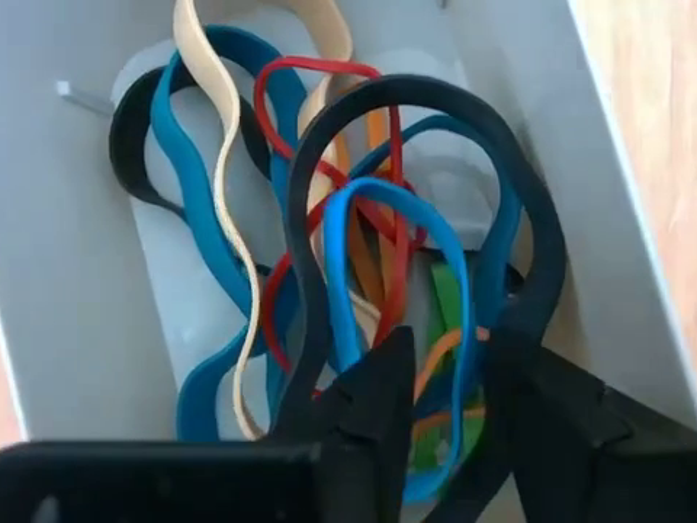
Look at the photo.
the bin at column 55, row 291 lateral offset from jaws (centimeters; use signs: + is right): -10.4
fingers-to-bin at column 55, row 291 vertical offset, tool frame (centimeters; count up as positive): +0.5
depth reading for the bin at column 55, row 291 (centimeters): 12.5
